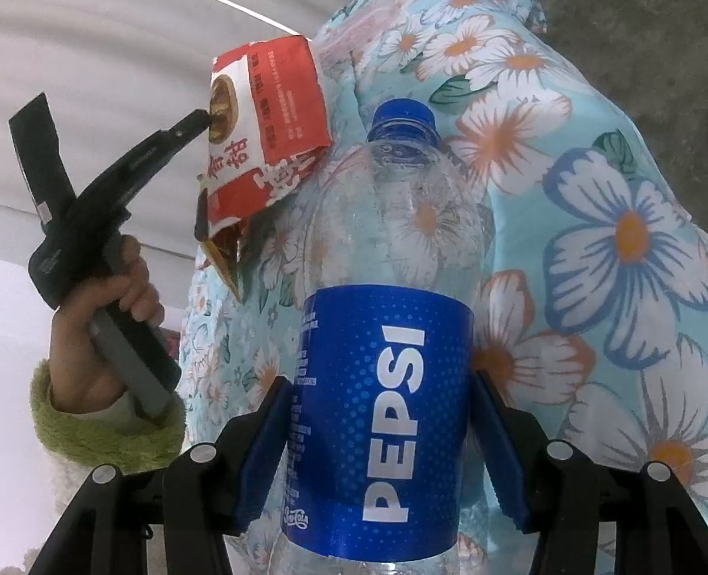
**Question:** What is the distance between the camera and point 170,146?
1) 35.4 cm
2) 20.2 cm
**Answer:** 2

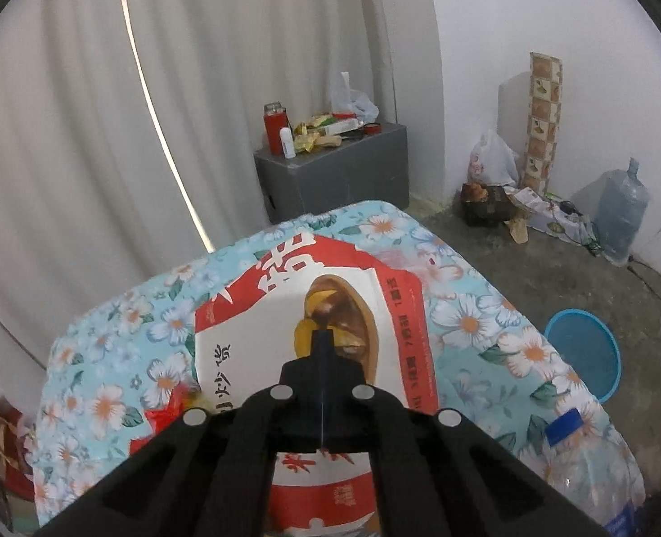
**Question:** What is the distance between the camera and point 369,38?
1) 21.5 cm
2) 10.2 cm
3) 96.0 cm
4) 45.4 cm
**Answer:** 3

